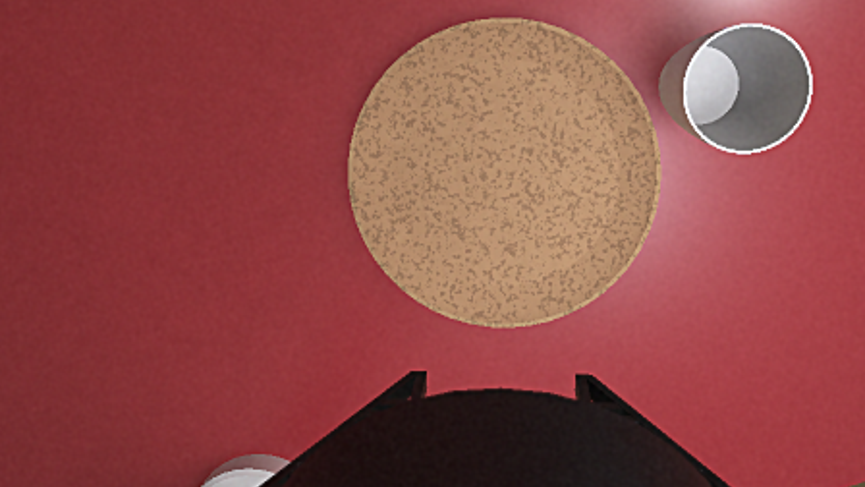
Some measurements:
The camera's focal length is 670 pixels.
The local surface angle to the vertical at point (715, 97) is 90°.
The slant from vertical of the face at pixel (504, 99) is 90°.
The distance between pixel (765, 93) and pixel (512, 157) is 150 mm.
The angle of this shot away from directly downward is 16°.
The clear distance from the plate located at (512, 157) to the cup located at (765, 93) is 9 mm.
